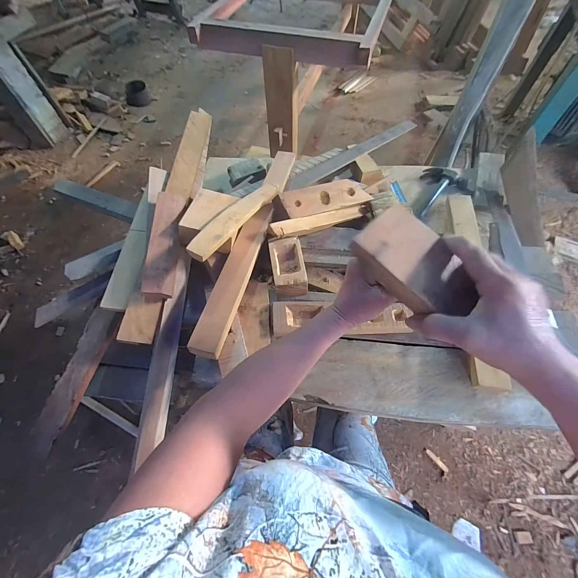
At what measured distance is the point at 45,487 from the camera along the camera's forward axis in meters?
1.012

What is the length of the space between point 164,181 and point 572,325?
88.6 cm

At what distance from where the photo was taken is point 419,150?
201.7cm

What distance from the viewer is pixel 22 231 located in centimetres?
167.6

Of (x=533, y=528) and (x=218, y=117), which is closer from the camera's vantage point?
(x=533, y=528)

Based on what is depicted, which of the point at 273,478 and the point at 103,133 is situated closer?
the point at 273,478

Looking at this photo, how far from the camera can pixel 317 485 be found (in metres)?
0.220

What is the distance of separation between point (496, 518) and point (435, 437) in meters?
0.280

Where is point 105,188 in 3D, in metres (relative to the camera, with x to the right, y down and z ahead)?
(-1.240, -0.684, 1.875)

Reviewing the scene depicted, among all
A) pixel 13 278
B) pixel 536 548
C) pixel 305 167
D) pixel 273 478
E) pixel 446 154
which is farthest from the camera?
pixel 13 278

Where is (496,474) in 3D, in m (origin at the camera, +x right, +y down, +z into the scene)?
(0.741, 0.661, 0.988)

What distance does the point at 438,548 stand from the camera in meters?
0.210

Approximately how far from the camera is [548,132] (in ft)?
4.980

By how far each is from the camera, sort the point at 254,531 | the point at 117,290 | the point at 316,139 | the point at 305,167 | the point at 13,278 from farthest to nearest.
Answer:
1. the point at 316,139
2. the point at 13,278
3. the point at 305,167
4. the point at 117,290
5. the point at 254,531

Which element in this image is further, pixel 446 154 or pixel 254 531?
pixel 446 154

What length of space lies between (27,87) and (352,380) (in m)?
2.870

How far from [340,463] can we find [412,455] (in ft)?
2.627

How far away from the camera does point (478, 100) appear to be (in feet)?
3.458

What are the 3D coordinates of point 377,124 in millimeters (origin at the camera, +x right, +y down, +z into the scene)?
(676, -1259, 2113)

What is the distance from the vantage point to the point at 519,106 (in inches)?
80.04

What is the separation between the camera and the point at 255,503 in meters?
0.201

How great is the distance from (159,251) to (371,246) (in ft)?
1.338

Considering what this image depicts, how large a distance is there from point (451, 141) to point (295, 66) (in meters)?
0.817
